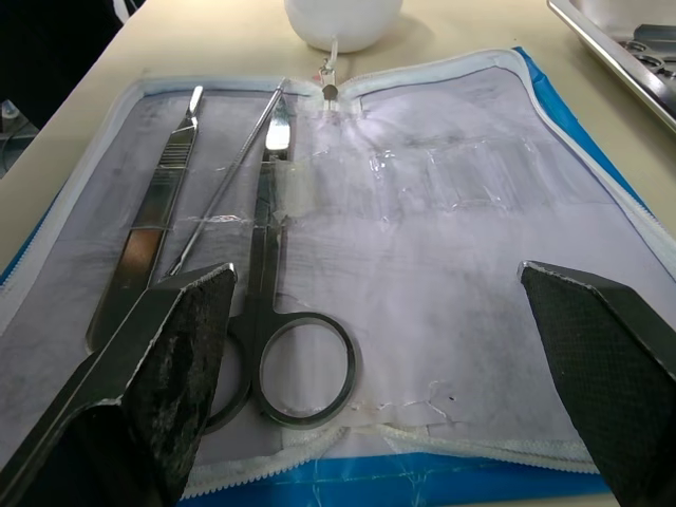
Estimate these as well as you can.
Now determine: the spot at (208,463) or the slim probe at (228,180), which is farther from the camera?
I'd go with the slim probe at (228,180).
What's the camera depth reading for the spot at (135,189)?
Depth: 13 cm.
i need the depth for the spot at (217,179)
The spot at (217,179) sits about 14 cm away.
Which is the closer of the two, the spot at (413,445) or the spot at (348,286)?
That would be the spot at (413,445).
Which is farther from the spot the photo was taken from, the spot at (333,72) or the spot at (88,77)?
The farther one is the spot at (88,77).
